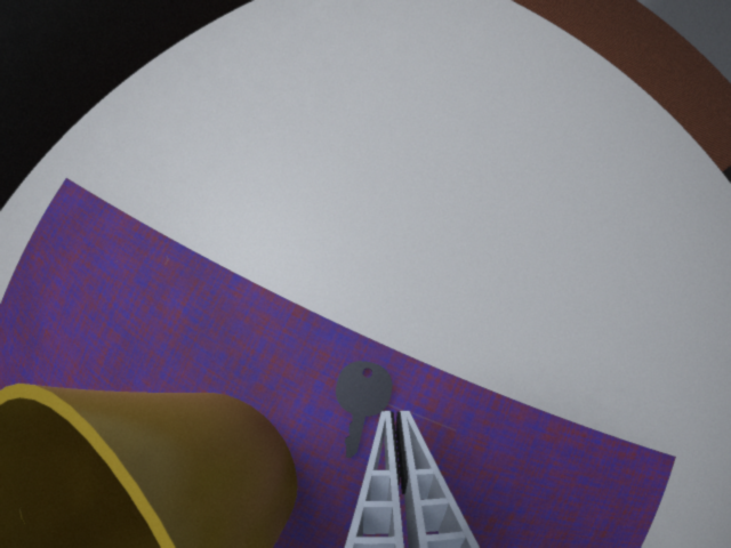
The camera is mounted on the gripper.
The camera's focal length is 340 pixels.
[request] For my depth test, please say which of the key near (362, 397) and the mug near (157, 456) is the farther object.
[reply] the key
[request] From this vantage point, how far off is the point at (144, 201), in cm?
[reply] 16.4 centimeters
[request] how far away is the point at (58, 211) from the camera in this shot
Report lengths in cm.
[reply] 16.0 centimeters
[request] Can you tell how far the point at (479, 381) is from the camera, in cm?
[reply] 13.7 centimeters
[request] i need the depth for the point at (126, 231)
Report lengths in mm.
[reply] 155 millimeters
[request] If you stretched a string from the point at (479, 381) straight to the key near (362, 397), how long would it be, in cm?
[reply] 5.2 centimeters
